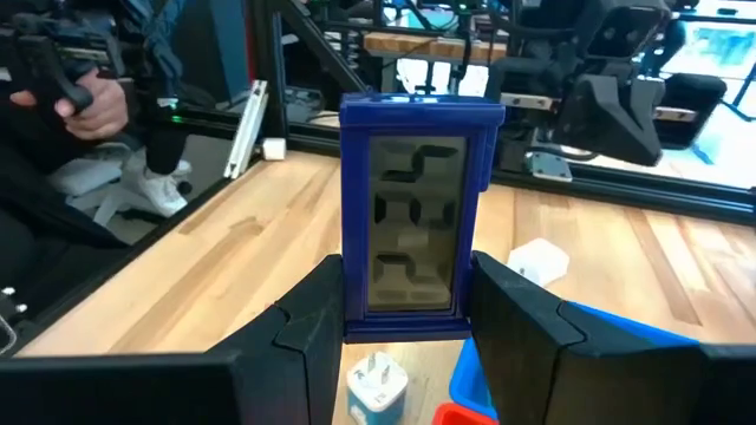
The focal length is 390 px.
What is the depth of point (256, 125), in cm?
57.3
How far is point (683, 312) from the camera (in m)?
0.355
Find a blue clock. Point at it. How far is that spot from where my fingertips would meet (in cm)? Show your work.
Where the fingertips would meet: pixel (413, 274), depth: about 10.9 cm
Blue clock: pixel (418, 139), depth: about 8.5 cm
Ahead = object depth - fingertip depth = 8.5 - 10.9 = -2.4 cm
Right of the fingertips: about -0.1 cm
Down from the fingertips: about -3.4 cm
Total distance = sqrt(ahead^2 + right^2 + down^2) = sqrt((-2.4)^2 + (-0.1)^2 + (-3.4)^2) = 4.2 cm
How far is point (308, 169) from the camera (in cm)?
56.8
